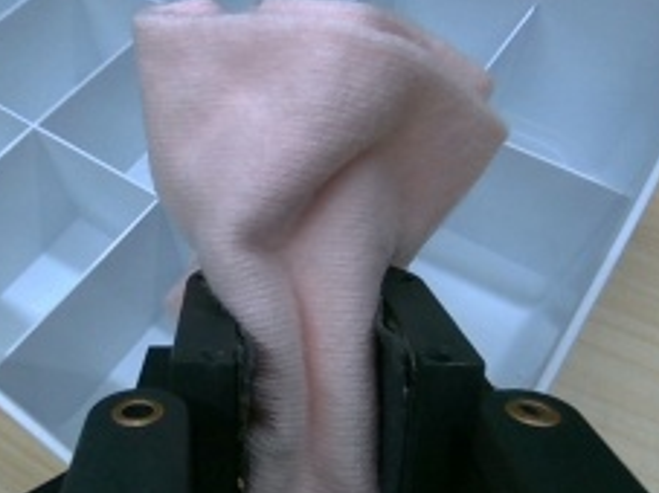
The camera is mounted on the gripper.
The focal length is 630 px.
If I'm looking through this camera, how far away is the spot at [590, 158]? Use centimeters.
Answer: 27.3 cm
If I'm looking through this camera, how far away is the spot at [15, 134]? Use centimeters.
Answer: 23.1 cm
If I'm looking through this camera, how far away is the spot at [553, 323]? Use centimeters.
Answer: 19.2 cm
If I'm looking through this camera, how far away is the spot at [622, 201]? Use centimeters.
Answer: 19.6 cm
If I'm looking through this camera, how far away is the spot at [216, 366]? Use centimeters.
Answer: 7.2 cm
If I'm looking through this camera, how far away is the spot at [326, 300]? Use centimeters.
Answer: 8.6 cm
